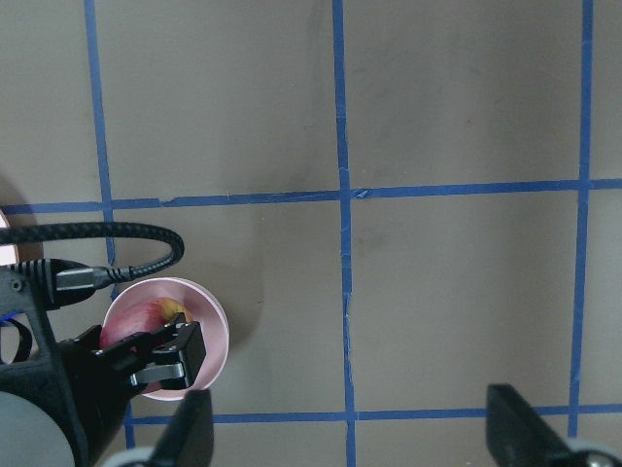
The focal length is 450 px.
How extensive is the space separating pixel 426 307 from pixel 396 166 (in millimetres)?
147

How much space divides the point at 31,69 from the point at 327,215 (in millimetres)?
327

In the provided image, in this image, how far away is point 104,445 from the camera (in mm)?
239

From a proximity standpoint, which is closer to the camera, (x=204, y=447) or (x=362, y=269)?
(x=204, y=447)

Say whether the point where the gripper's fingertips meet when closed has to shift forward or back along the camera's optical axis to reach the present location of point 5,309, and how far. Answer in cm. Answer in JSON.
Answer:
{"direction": "forward", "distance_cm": 7.1}

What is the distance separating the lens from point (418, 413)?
480 mm

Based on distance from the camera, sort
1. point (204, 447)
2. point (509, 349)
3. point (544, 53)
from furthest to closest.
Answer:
point (509, 349), point (544, 53), point (204, 447)

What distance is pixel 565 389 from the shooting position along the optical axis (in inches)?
18.59

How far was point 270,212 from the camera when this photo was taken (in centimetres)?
45.6

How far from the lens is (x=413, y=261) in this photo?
1.502 feet

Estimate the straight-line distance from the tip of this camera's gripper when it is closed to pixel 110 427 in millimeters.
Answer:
157

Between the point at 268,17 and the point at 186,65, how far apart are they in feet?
0.304

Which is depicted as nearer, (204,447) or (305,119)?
(204,447)

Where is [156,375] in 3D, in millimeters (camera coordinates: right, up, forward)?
(-94, -85, 272)

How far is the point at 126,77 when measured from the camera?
443mm

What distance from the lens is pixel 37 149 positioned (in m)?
0.455

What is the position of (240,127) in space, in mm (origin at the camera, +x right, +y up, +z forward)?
(-71, 106, 446)

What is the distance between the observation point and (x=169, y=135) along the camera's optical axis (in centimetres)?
44.9

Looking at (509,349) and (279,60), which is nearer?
(279,60)

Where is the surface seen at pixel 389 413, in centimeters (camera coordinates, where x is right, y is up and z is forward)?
(8.2, -19.0, 48.1)

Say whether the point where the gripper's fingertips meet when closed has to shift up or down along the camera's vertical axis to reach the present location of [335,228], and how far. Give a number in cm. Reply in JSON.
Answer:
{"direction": "up", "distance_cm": 6.5}

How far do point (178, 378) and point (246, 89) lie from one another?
28.3cm

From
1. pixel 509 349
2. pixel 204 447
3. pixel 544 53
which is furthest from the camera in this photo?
pixel 509 349

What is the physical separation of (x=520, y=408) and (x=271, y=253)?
35.1 centimetres

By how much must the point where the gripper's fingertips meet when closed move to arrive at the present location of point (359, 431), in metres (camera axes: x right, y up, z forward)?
(0.038, -0.154, 0.325)

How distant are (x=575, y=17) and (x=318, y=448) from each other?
503 millimetres

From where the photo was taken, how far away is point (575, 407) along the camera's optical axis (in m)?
0.474
